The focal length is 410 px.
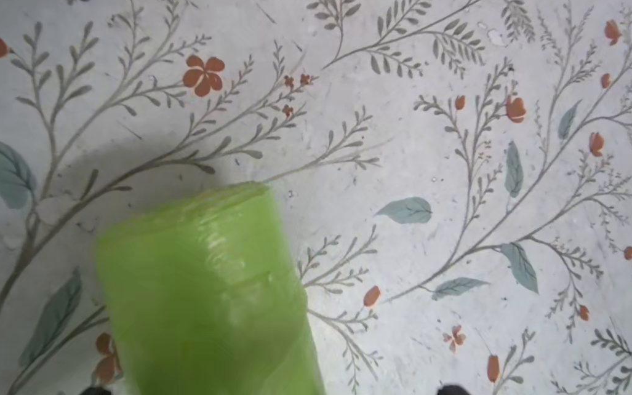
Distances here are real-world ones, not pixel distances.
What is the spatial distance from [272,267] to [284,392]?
27 millimetres

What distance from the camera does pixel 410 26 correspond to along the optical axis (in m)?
0.172

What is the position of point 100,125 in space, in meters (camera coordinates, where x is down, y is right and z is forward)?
(-0.021, -0.068, 0.123)

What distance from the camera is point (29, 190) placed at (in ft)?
0.379

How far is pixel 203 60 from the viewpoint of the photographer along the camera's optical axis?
0.136 meters

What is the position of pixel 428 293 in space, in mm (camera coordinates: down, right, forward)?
(37, 45, 177)

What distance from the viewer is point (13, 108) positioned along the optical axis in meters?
0.113

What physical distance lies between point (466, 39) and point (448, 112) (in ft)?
0.107

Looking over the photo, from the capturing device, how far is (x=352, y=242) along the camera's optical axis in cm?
16.2

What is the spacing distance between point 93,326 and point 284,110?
0.297 feet

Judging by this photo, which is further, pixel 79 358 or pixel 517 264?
pixel 517 264

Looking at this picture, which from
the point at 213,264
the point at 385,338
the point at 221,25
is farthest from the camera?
the point at 385,338

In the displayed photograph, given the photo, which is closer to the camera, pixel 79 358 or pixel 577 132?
pixel 79 358

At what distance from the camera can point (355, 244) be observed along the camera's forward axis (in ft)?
0.532

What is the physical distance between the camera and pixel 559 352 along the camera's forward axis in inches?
8.27

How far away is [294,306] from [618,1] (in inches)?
9.42

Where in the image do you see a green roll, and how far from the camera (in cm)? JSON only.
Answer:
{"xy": [208, 320], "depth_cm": 9.3}

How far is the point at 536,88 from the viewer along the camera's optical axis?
0.203m
